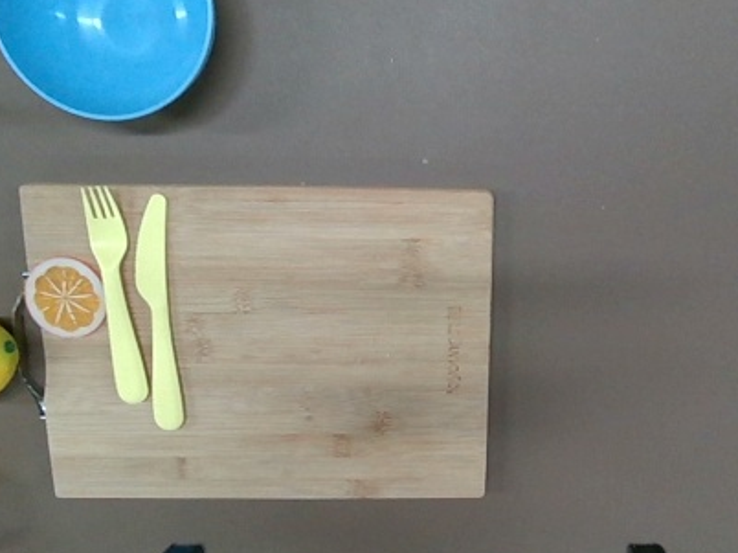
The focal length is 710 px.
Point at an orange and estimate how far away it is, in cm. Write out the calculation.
Position in the image: (63, 287)
Endpoints: (24, 297), (103, 297)
Span in the image = 103 - 24 = 79 px
True span ≈ 5.5 cm
Depth = focal length * true span / span in the image = 710 * 5.5 / 79 = 49.4 cm
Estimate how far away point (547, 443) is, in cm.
55.9
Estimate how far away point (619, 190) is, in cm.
52.1
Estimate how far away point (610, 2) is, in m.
0.49
